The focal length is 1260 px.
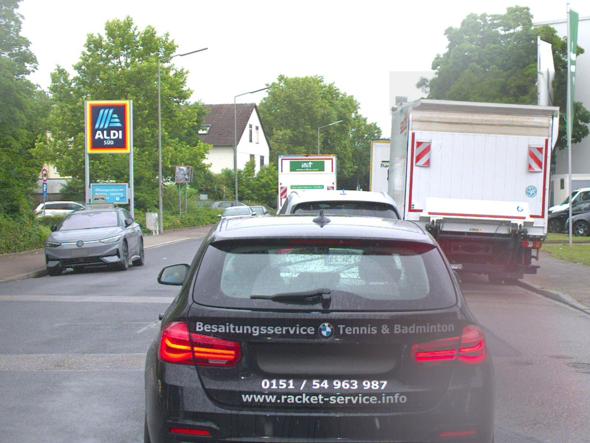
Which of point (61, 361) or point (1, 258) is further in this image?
point (1, 258)

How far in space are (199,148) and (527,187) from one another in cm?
5016

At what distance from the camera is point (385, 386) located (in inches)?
226

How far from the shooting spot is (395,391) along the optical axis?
18.6 feet

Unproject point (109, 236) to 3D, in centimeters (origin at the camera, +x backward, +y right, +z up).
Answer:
(-2947, -431, -34)

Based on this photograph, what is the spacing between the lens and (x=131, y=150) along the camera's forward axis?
195ft

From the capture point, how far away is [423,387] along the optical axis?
5696 mm

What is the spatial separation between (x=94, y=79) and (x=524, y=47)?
2553 centimetres

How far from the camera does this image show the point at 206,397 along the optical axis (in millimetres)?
5698

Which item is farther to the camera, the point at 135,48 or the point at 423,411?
the point at 135,48

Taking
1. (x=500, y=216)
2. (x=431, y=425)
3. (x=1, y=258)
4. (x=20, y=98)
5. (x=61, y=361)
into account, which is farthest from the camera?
(x=20, y=98)

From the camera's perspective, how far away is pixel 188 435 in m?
5.66

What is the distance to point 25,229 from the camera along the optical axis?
36.9 meters

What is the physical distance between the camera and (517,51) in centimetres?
7828

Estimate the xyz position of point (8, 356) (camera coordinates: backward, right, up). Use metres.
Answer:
(-12.67, -2.86, -1.34)

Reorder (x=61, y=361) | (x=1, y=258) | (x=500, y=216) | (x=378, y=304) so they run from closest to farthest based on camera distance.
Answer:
1. (x=378, y=304)
2. (x=61, y=361)
3. (x=500, y=216)
4. (x=1, y=258)

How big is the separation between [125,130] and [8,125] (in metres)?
23.0

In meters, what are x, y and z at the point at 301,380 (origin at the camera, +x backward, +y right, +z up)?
(-5.77, 0.03, -0.72)

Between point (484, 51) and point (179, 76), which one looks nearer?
point (179, 76)

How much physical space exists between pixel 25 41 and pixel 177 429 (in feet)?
122

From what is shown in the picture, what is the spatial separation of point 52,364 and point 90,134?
57442 mm

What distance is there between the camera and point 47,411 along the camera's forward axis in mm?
9061

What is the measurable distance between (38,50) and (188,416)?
38129 mm
